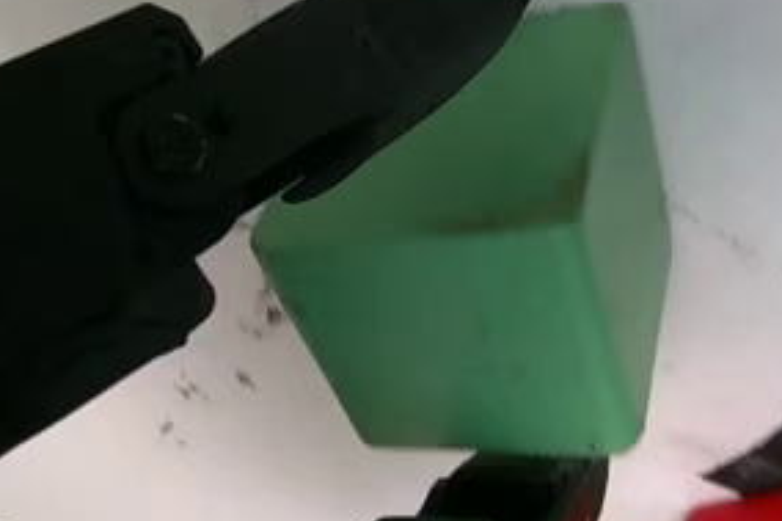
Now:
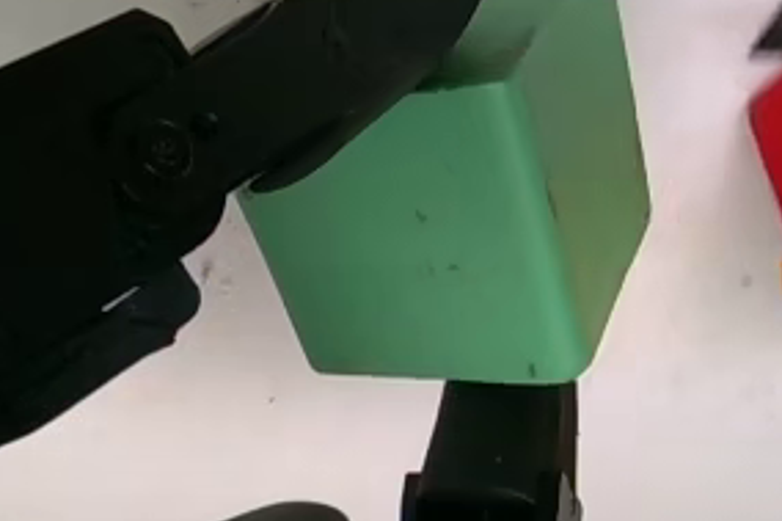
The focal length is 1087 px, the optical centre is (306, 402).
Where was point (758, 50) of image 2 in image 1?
[710, 478]
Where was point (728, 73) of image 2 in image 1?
[680, 482]
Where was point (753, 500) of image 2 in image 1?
out of view
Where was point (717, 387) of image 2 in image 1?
out of view
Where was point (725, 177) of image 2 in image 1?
out of view
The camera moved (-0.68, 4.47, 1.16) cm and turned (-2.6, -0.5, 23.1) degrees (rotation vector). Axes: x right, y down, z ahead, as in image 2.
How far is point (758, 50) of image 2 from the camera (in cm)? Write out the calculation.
Match in image 1: (710, 478)
Lens distortion: small
Without the rotation = (710, 478) rotated by (2.6, 0.5, -23.1) degrees = (709, 263)
Disparity in y = 263 - 50 = 213 px
Pixels from centre = 263 - 402 = -139 px
Depth = (focal length * move down - pixels from centre * move ahead) / disparity = (1087 * 4.47 - (-139) * 1.16) / 213 = (4858.89 - (-161.24)) / 213 = 5020.13 / 213 = 23.6 cm
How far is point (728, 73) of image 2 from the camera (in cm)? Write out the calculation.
Match in image 1: (680, 482)
Lens distortion: small
Without the rotation = (680, 482) rotated by (2.6, 0.5, -23.1) degrees = (682, 279)
Disparity in y = 279 - 73 = 206 px
Pixels from centre = 279 - 402 = -123 px
Depth = (focal length * move down - pixels from centre * move ahead) / disparity = (1087 * 4.47 - (-123) * 1.16) / 206 = (4858.89 - (-142.68)) / 206 = 5001.57 / 206 = 24.3 cm
